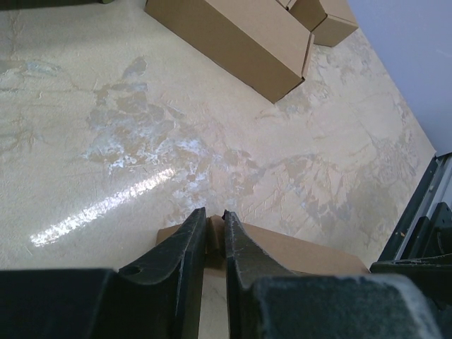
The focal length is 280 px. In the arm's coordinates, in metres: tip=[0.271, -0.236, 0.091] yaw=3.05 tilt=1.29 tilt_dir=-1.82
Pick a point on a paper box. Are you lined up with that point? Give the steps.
Paper box: pixel (304, 257)
Where the gripper would land if lowered vertically: (215, 217)
Offset right in the image ≈ 0.066 m
Offset up in the image ≈ -0.017 m
Image right, in the arm's axes = (cos(yaw), sin(yaw)) = (cos(3.05), sin(3.05)) = (-0.996, 0.091)
Image up, in the arm's axes = (-sin(yaw), cos(yaw)) = (-0.091, -0.996)
Move = offset right · image right + offset up · image up = 0.066 · (-0.996, 0.091) + (-0.017) · (-0.091, -0.996) = (-0.064, 0.023) m
Goal = tip + move = (0.271, -0.236) + (-0.064, 0.023) = (0.207, -0.213) m
Length of the move = √((-0.064)² + 0.023²) = 0.068 m
Lined up (within 0.02 m)? 0.068 ≥ 0.02, so no
